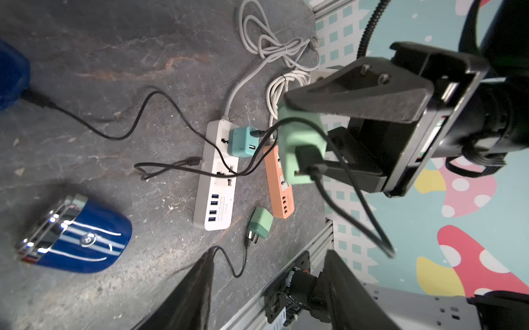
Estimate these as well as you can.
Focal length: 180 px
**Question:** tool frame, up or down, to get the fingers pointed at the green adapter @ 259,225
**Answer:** down

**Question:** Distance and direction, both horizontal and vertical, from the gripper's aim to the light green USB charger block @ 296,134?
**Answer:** 1.8 cm to the right; 5.0 cm up

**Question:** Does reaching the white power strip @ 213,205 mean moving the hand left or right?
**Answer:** left

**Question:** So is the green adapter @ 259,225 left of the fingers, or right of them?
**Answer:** left

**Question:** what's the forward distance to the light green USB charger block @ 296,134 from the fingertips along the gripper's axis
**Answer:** 4.7 cm

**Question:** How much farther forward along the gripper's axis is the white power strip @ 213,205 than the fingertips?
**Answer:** 15.1 cm

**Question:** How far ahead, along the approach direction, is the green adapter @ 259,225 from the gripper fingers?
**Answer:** 20.2 cm

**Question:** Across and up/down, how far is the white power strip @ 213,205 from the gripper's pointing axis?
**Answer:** 7.7 cm to the left; 8.9 cm down

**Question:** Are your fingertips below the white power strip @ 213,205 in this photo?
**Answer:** yes

